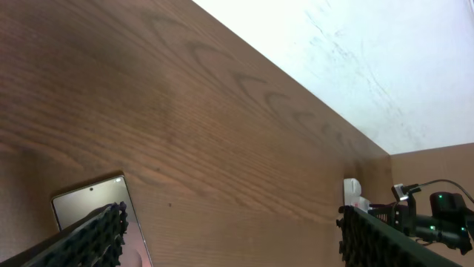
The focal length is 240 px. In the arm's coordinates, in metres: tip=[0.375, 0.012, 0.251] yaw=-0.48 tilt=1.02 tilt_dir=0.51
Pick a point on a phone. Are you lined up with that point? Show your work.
Phone: at (75, 203)
Spot straight below the gripper: (87, 217)
Error right in the image: about -0.016 m
Error up in the image: about 0.014 m
Image right, in the arm's axes = (cos(yaw), sin(yaw)) = (cos(-0.48), sin(-0.48)) = (0.887, -0.462)
Image up, in the arm's axes = (-sin(yaw), cos(yaw)) = (0.462, 0.887)
Move = error right * image right + error up * image up = -0.016 * (0.887, -0.462) + 0.014 * (0.462, 0.887) = (-0.008, 0.020) m
Target = tip + move = (0.375, 0.012) + (-0.008, 0.020) = (0.367, 0.032) m
Distance to move = sqrt((-0.008)^2 + 0.020^2) = 0.022 m
Lined up (within 0.02 m)? 0.022 >= 0.02, so no
